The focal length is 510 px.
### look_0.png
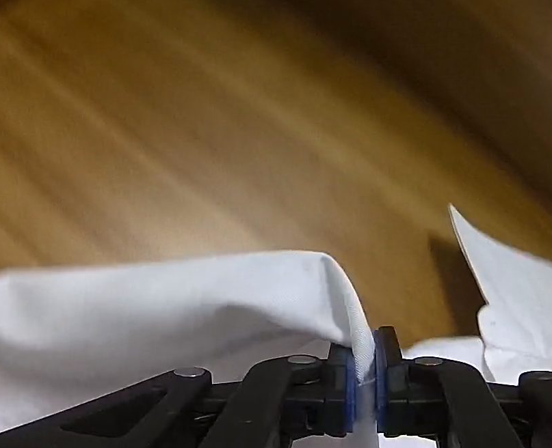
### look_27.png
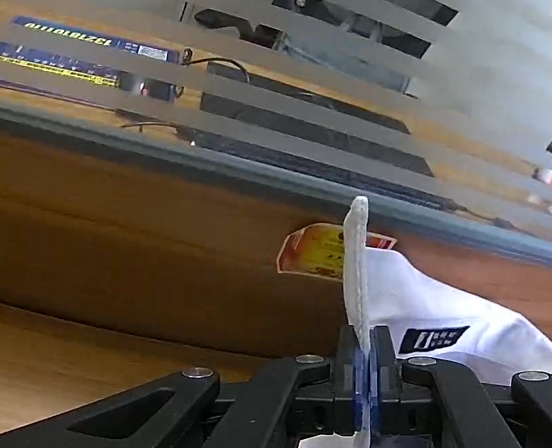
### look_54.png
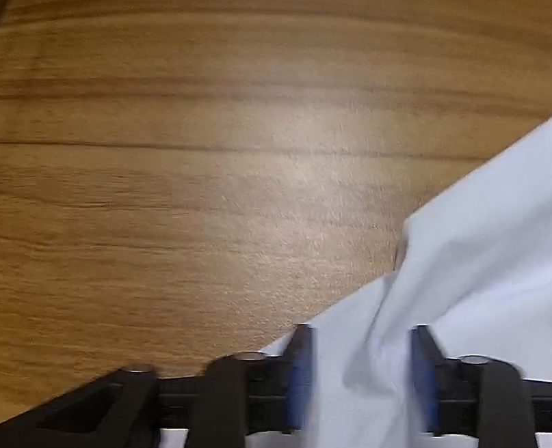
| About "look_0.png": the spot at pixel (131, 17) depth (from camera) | 11.3 inches |
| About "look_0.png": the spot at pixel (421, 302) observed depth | 10.2 inches |
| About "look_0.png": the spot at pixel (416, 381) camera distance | 3.7 inches |
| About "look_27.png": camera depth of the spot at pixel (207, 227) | 10.3 inches |
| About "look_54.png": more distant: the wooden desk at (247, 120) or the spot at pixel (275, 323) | The wooden desk at (247, 120) |
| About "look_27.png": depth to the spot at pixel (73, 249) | 10.4 inches |
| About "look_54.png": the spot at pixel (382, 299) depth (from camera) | 6.5 inches |
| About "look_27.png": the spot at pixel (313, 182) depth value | 10.2 inches |
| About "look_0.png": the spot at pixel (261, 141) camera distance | 10.8 inches |
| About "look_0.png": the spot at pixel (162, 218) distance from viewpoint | 9.2 inches |
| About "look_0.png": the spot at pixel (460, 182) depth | 12.2 inches |
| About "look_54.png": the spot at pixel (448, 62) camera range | 8.7 inches |
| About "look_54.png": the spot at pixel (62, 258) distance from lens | 7.9 inches |
